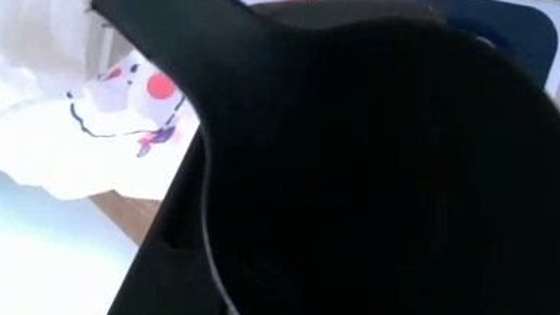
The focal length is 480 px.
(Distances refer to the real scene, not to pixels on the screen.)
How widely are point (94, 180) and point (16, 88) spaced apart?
12.1 centimetres

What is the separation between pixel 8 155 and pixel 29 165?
0.013 meters

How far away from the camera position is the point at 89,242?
4.793 ft

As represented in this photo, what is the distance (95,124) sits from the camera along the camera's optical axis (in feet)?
0.782

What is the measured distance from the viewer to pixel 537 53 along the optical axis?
0.134 m

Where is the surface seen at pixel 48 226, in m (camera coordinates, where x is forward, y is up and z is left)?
(1.580, -0.227, 0.764)

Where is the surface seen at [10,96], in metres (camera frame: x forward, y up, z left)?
(0.333, 0.043, 0.191)

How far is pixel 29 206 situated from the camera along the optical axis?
1647 millimetres

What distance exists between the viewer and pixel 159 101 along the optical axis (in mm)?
226

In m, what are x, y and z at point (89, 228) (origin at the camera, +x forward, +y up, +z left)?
(1.468, -0.215, 0.583)

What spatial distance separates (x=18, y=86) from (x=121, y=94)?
15.4 centimetres

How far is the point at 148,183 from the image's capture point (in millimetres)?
269

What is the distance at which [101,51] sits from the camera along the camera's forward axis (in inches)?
13.49

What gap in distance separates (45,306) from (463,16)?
5.571 ft

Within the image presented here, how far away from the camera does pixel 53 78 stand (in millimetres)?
350

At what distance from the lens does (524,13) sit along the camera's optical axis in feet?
0.442
